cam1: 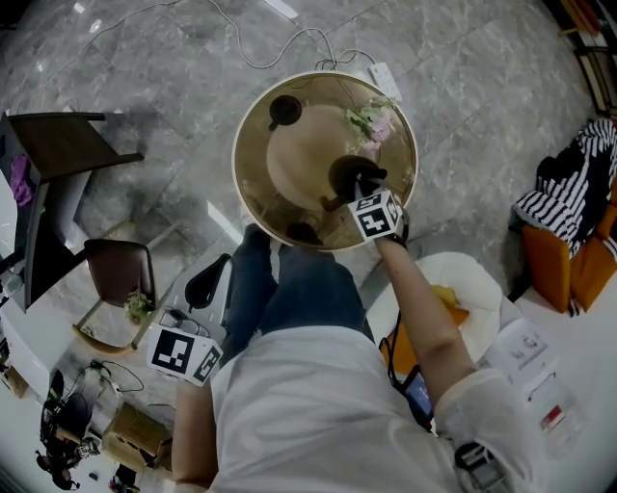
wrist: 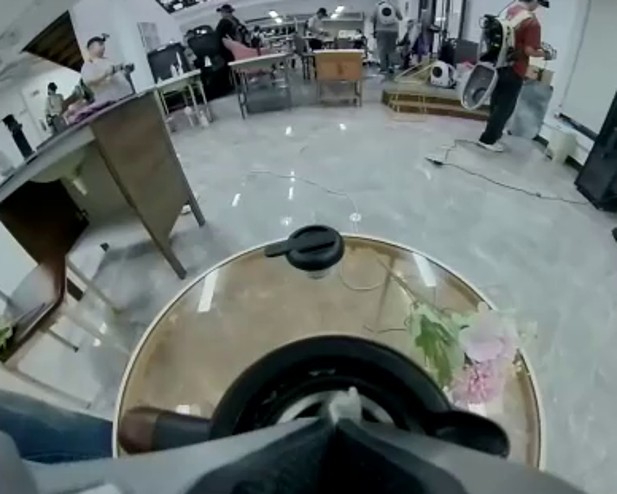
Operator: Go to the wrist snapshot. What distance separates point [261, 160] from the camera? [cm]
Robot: Around 204 centimeters.
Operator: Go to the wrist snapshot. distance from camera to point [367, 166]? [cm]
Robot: Around 176 centimeters.
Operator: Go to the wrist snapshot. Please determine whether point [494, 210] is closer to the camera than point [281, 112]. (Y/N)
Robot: Y.
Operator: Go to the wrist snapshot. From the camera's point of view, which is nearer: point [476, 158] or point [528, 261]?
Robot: Point [528, 261].
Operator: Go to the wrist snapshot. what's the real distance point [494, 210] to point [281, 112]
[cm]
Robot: Around 310 centimeters.
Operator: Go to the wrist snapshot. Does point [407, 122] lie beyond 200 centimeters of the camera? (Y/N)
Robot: Y.
